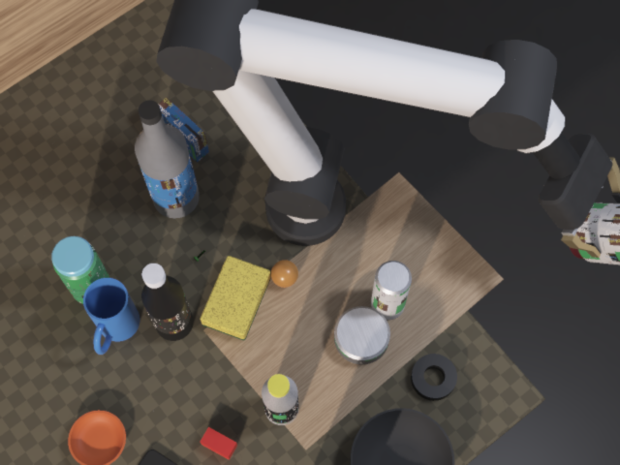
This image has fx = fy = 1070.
Operator: Tell me how far it is between the mug at (107, 305) and the can at (361, 335). In m, please. Format: JSON
Robot: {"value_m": 0.40}
Operator: Not the pixel distance, the real one: how far is the point at (473, 63) from the point at (222, 1)? In m, please. Format: JSON
Robot: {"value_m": 0.33}
Operator: Not the pixel distance, the real one: how far is the point at (106, 310) from the point at (388, 232)? In m, please. Format: JSON
Robot: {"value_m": 0.46}
Operator: Seen from the camera, which is farther off, the can at (361, 335) or the point at (473, 63)? Format: JSON
Robot: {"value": "can at (361, 335)"}
Operator: what's the real distance the point at (81, 381) to the point at (206, 438)
In m, please. Format: JSON
Robot: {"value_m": 0.22}
Operator: What distance separates the point at (388, 232) from the camera? In m, please. Format: JSON
Robot: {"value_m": 1.72}
Operator: Looking at this photo, what's the depth of the mug at (107, 305)? In m, please. Format: JSON
Robot: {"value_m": 1.67}
Operator: I need to know if the point at (173, 181) is closer than 1 metre to the camera. Format: JSON
Robot: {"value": false}
